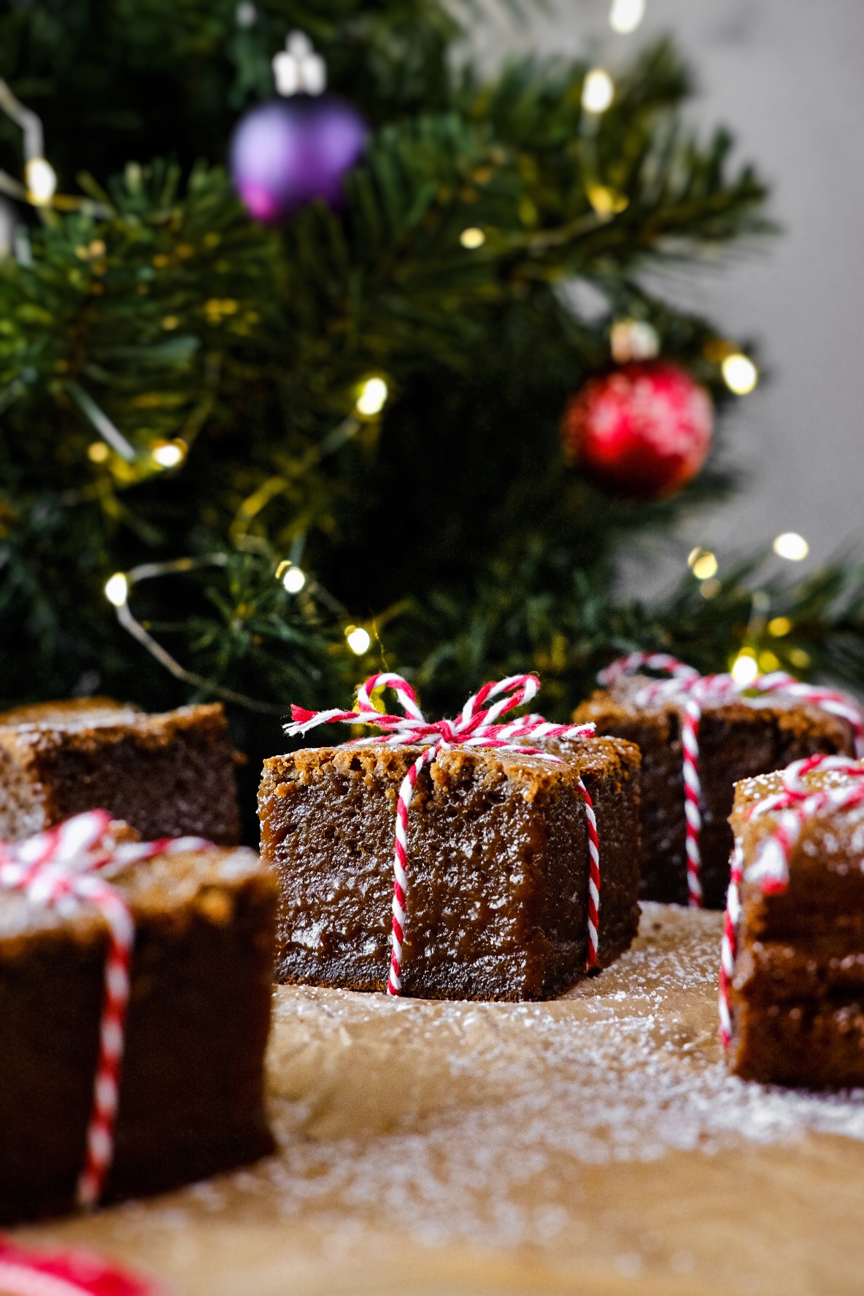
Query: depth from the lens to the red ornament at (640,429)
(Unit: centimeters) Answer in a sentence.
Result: The red ornament at (640,429) appears at a camera distance of 59.6 cm.
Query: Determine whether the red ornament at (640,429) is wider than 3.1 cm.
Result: yep
